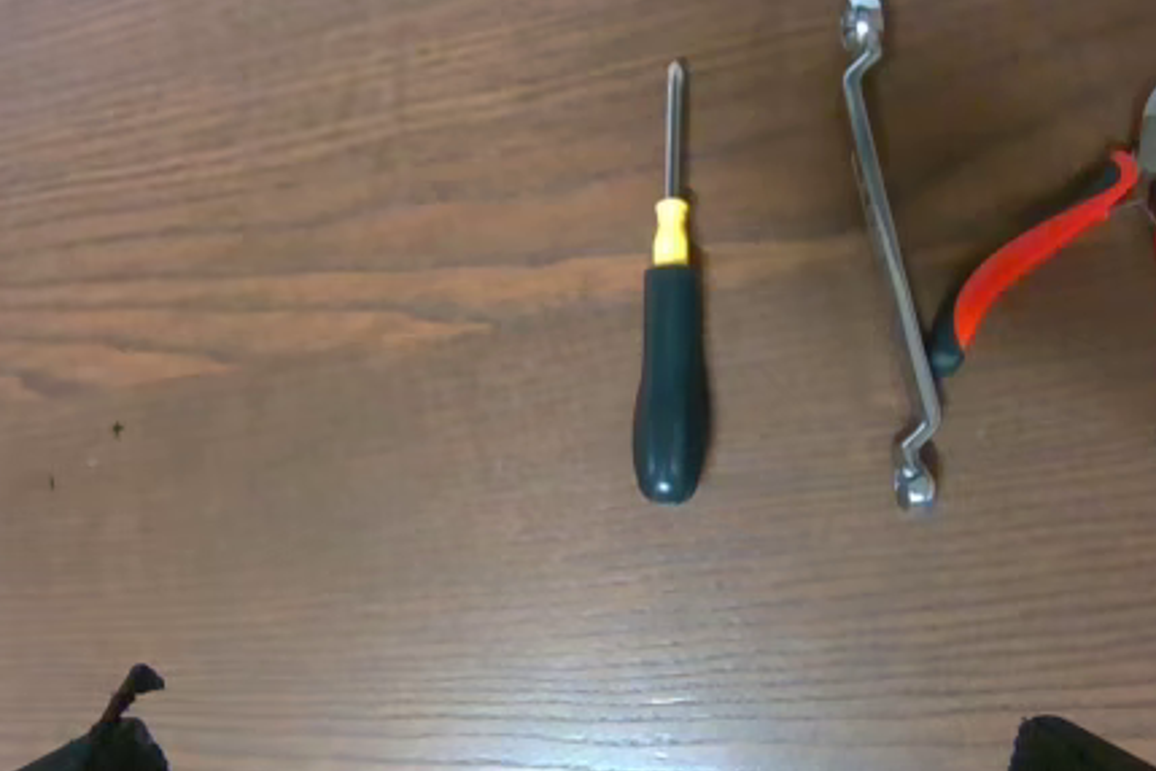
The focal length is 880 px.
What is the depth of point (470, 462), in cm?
30.9
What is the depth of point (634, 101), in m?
0.303
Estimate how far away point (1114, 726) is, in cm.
25.3
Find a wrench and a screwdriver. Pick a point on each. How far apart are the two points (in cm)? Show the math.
Wrench: pixel (920, 500), depth: about 26.3 cm
Screwdriver: pixel (675, 351), depth: about 27.9 cm
Gap across the image: about 8.6 cm
Depth gap = 27.9 - 26.3 = 1.6 cm
Distance = sqrt(gap across the image^2 + depth gap^2) = sqrt(8.6^2 + 1.6^2) = 8.7 cm
